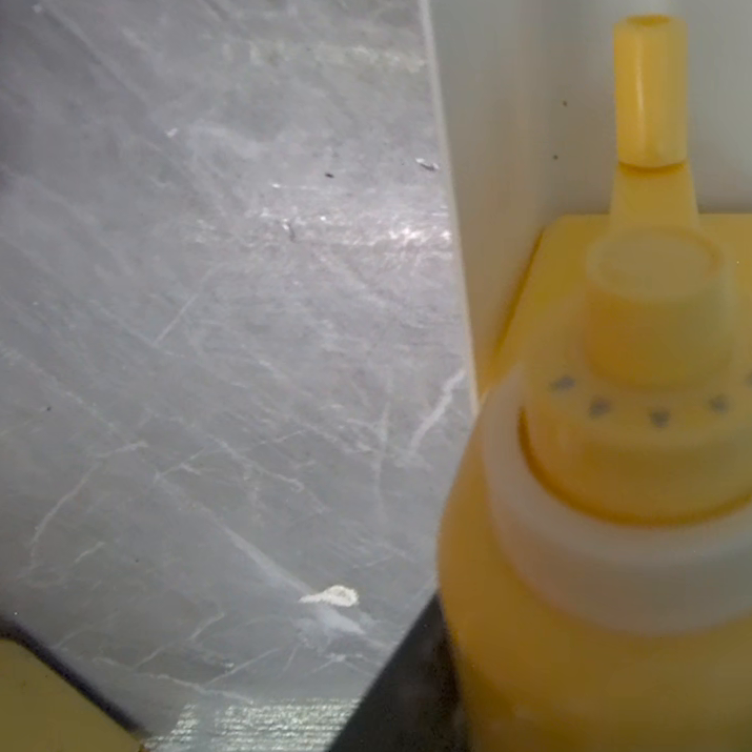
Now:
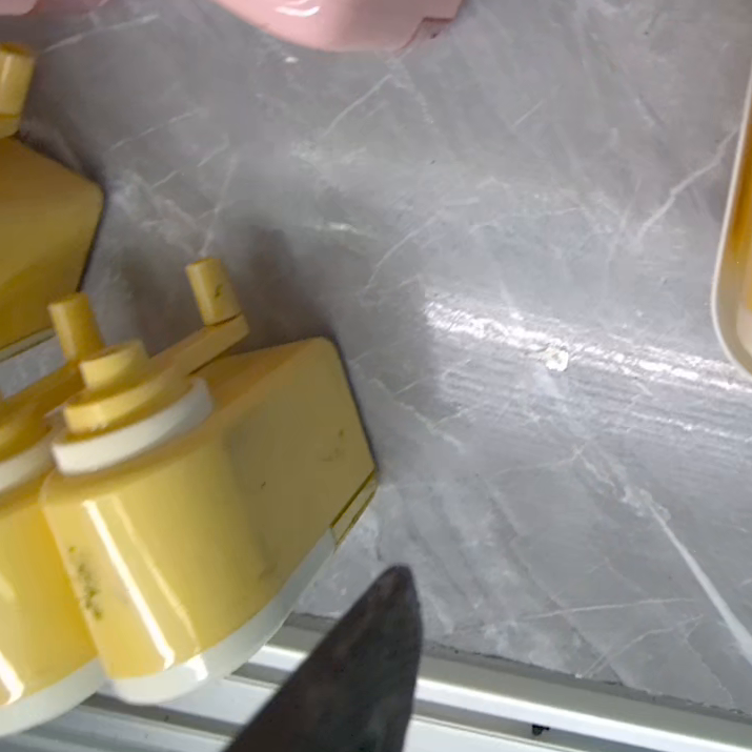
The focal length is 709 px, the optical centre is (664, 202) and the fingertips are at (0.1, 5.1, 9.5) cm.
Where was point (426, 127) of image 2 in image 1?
[13, 365]
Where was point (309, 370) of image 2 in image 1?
out of view
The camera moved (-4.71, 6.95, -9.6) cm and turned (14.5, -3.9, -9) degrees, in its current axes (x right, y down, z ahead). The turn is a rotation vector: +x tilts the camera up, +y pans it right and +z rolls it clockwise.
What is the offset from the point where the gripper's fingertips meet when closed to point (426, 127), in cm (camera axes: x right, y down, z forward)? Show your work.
Match in image 1: (13, 365)
Lens distortion: small
With the camera's turn undone = (13, 365) rotated by (-14.5, 3.9, 9) degrees = (23, 446)
Parallax in x = 23 - 426 = -403 px
Pixels from centre = 23 - 664 = -641 px
Depth = (focal length * move right - pixels from centre * move ahead) / parallax = (709 * (-4.71) - (-641) * (-9.6)) / (-403) = (-3339.39 - 6153.6) / (-403) = -9492.99 / (-403) = 23.6 cm
Right of the camera ~ -7.9 cm
Down from the camera ~ -2.3 cm
From the fingertips = (right, down, depth) - fingertips = (-7.9, -2.3, 23.6) - (0.1, 5.1, 9.5) = (-8.0, -7.4, 14.1) cm
Is that point where the fingertips would close? no
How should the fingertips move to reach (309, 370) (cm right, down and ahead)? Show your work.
Match in image 1: out of view, so can't triangulate
Depth by eye ~ 23.7 cm
Right of the camera ~ -11.9 cm
Down from the camera ~ 5.3 cm
From the fingertips = (right, down, depth) - fingertips = (-11.9, 5.3, 23.7) - (0.1, 5.1, 9.5) = (-12.0, 0.2, 14.2) cm
Is that point where the fingertips would close? no
